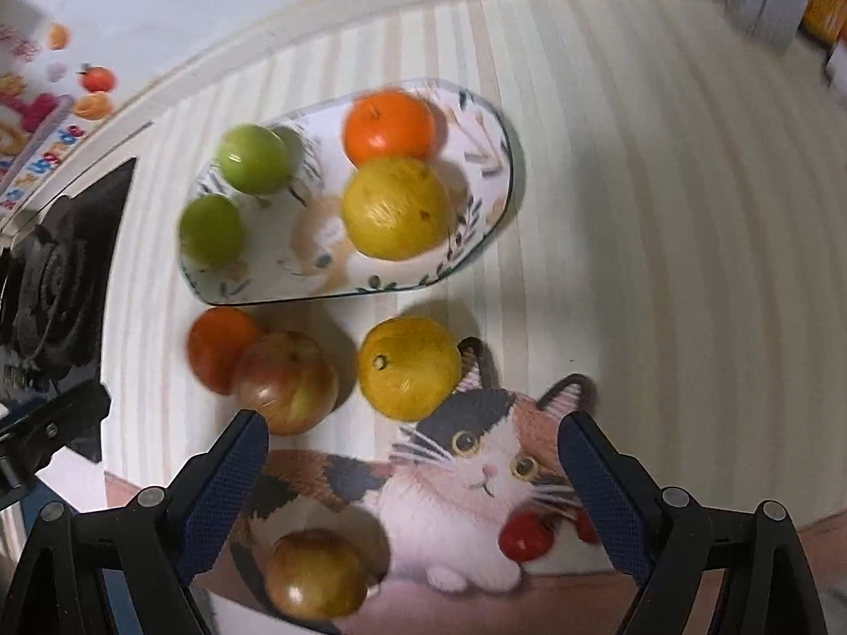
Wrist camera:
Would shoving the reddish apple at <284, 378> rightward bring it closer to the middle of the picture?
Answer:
Yes.
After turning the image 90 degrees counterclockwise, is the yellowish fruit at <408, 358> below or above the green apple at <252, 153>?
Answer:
Above.
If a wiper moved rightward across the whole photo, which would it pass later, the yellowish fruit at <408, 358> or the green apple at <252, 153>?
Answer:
The yellowish fruit.
